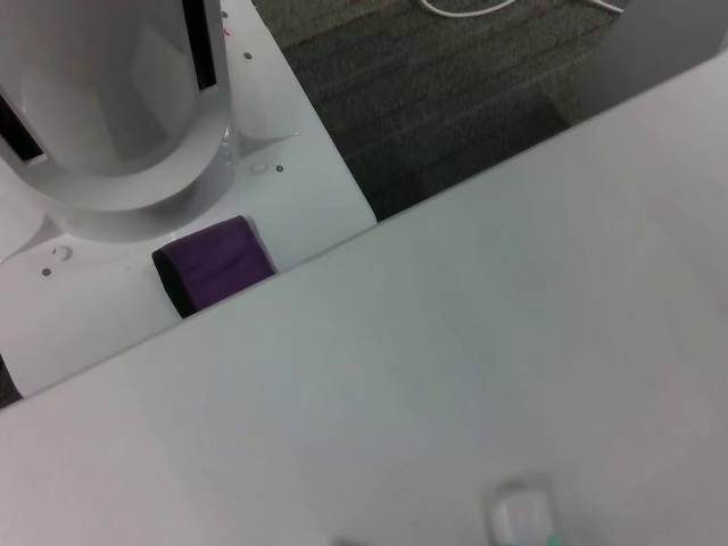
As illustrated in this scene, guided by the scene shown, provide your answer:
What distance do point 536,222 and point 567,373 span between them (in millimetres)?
48

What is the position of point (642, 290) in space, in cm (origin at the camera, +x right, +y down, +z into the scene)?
(8.5, 0.5, 21.8)

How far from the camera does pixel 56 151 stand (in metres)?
0.555

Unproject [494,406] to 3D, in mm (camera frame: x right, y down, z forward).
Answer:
(36, 39, 202)

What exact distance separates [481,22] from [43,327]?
80.3cm

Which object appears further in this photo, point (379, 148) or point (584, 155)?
point (379, 148)

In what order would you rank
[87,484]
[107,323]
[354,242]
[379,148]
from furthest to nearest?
[379,148] → [107,323] → [354,242] → [87,484]

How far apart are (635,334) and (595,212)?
0.041m

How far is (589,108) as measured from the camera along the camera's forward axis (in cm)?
101.9

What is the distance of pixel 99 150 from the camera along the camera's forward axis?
1.875 ft

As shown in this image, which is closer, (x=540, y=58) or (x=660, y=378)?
(x=660, y=378)

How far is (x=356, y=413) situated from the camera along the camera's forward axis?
0.196 metres

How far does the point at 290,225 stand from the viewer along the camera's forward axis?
734 mm

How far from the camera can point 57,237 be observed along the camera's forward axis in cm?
69.2

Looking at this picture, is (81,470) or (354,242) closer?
(81,470)

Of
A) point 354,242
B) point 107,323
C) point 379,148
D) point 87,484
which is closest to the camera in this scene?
point 87,484

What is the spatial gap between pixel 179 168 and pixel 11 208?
191 millimetres

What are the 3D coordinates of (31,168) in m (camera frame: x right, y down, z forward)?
(-0.273, -0.085, 0.557)

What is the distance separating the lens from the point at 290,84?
77.2 cm

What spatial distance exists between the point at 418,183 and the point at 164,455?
867 mm

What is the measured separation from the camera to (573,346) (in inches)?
8.26

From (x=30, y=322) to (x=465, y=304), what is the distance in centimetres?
59.2

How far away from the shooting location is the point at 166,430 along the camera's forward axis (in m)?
0.188
